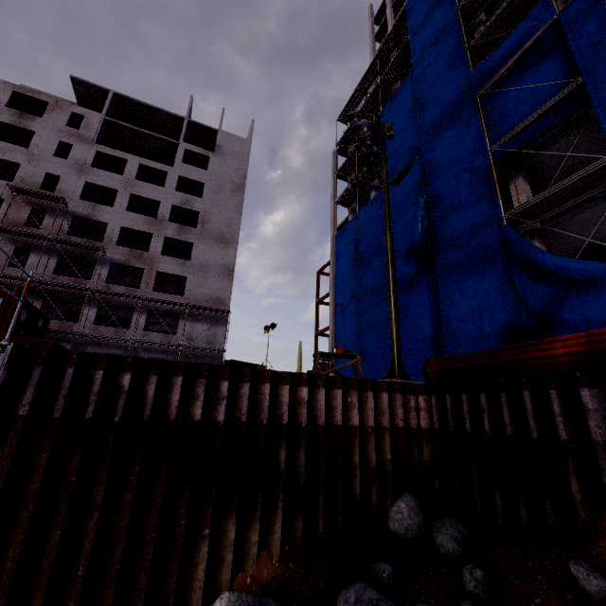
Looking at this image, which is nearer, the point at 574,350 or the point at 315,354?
the point at 574,350

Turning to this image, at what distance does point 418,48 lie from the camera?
22.7 meters

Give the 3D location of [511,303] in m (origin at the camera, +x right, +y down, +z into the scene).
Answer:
(8.96, 0.02, 13.01)

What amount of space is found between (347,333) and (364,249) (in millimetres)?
7096

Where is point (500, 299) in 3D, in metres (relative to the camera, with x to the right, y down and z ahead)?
(8.80, -0.15, 13.50)

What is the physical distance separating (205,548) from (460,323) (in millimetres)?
14028

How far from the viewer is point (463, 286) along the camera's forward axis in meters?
15.4

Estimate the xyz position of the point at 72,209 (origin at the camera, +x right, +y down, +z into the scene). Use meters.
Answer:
(-21.95, -8.88, 28.84)

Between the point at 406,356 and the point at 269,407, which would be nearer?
the point at 269,407

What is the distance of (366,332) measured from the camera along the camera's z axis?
22594 millimetres

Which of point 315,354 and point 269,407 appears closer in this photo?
point 269,407

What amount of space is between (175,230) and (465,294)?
2853cm

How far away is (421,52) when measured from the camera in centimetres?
2231

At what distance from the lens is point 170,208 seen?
32.8 m

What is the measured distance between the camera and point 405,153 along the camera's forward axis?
72.1ft

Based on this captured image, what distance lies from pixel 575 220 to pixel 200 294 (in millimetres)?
28989

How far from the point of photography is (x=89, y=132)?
3172 cm

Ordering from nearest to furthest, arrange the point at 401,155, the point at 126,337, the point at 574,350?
the point at 574,350
the point at 401,155
the point at 126,337

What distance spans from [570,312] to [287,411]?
10699 mm

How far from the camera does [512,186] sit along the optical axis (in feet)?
51.8

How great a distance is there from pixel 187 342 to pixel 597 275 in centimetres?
2895

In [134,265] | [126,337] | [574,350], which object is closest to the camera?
[574,350]

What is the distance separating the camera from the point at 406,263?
1916 centimetres
